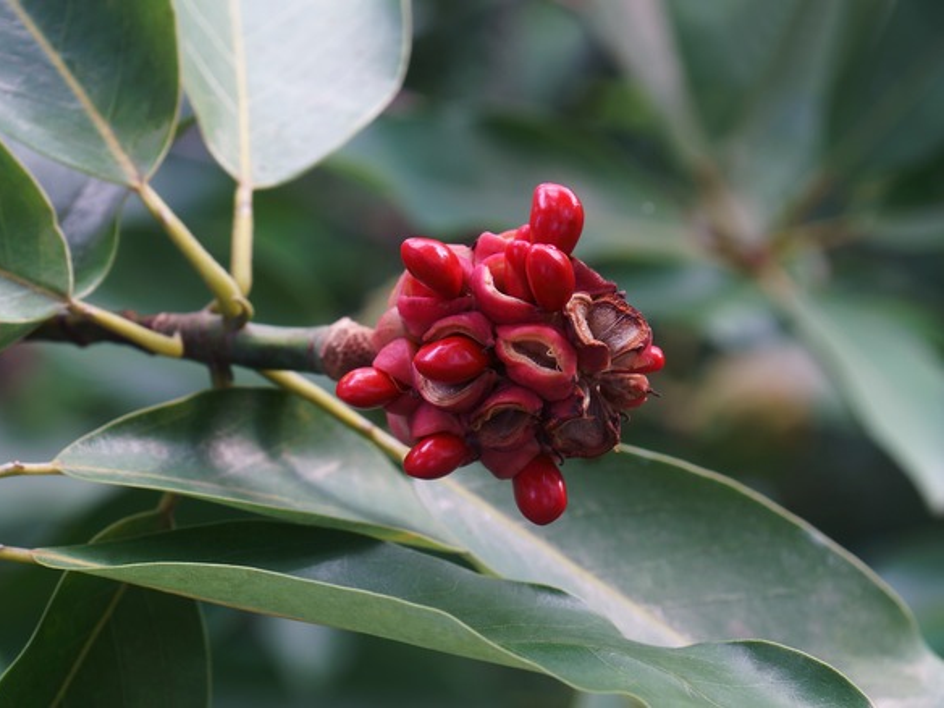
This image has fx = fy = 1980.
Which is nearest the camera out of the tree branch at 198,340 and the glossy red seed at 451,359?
The nearer one is the glossy red seed.
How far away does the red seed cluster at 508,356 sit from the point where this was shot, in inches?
The camera is 11.4 inches from the red seed cluster at 508,356.
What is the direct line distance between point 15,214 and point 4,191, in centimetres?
About 0.4 centimetres.
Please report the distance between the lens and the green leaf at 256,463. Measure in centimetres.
Depth: 33.1 centimetres.
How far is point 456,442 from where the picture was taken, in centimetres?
Depth: 29.8 centimetres.
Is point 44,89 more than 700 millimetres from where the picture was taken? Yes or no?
no
